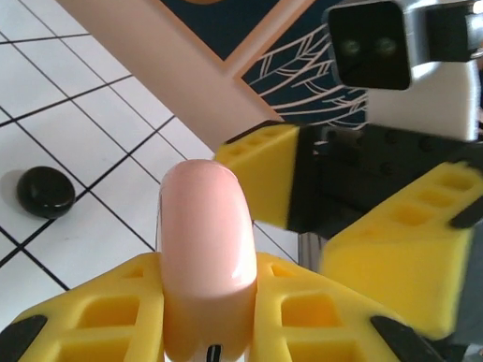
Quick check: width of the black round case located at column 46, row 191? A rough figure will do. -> Roughly 0.05 meters.
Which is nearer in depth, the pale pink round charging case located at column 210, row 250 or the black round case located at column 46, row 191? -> The pale pink round charging case.
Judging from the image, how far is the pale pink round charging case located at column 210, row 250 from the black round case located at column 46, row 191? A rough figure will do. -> Roughly 0.27 meters.
